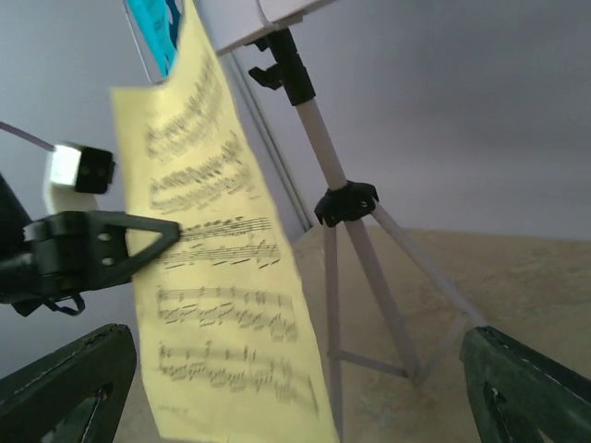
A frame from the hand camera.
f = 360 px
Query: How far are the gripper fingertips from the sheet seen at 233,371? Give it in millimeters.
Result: Around 175 mm.
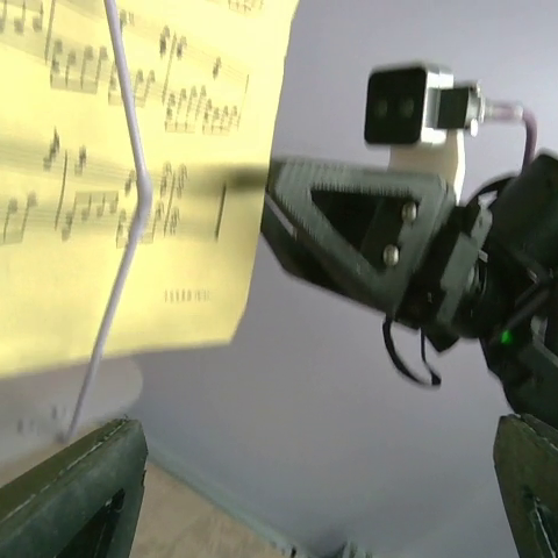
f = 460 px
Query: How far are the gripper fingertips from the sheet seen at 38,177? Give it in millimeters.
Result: Around 112 mm.
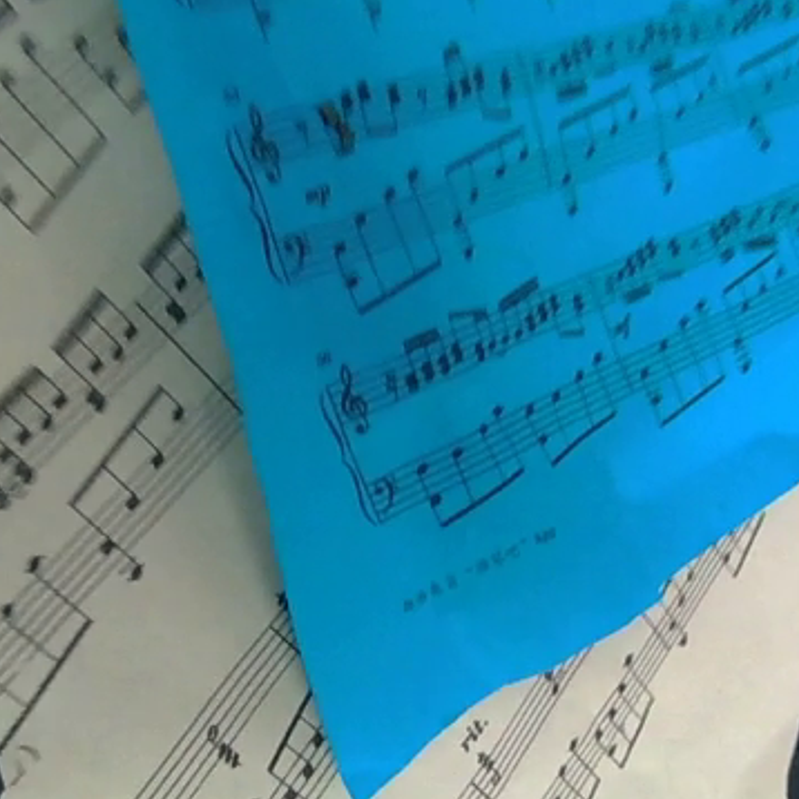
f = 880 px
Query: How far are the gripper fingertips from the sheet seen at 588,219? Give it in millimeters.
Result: Around 103 mm.
